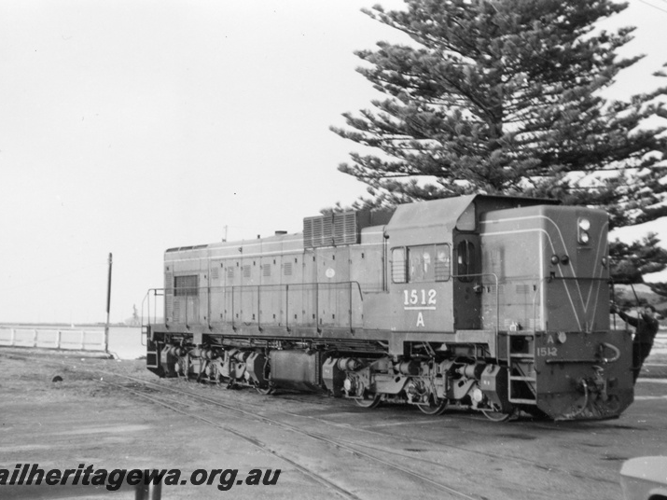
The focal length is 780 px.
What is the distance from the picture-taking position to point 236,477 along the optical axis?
8172 millimetres

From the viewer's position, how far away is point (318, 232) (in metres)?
16.3

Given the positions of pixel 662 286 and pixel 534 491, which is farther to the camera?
pixel 662 286

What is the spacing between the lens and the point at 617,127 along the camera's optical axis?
2420 centimetres

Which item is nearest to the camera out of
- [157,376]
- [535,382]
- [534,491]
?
[534,491]

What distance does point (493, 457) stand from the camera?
30.9 ft

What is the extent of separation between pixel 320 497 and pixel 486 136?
18.6m

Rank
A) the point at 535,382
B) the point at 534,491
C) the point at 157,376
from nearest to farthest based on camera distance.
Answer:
1. the point at 534,491
2. the point at 535,382
3. the point at 157,376

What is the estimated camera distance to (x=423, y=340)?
43.2 feet

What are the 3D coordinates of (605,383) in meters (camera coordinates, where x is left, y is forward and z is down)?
(-4.26, 12.15, 2.09)

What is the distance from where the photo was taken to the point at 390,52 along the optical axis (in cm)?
2571

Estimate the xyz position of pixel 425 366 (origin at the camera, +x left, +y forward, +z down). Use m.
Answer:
(-1.60, 13.49, 2.01)

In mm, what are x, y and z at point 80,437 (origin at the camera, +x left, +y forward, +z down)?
(3557, 11054, 2632)

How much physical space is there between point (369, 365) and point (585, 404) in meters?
4.20

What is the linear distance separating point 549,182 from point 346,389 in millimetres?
10945

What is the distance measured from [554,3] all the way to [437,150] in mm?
5614

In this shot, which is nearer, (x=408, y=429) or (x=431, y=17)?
(x=408, y=429)

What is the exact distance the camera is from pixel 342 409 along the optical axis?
14.6 m

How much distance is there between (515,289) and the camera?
12676 millimetres

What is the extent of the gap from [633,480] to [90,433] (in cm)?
864

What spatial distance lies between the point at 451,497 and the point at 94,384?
14130 mm

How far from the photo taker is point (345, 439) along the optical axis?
35.5 ft

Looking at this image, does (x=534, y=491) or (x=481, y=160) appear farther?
(x=481, y=160)
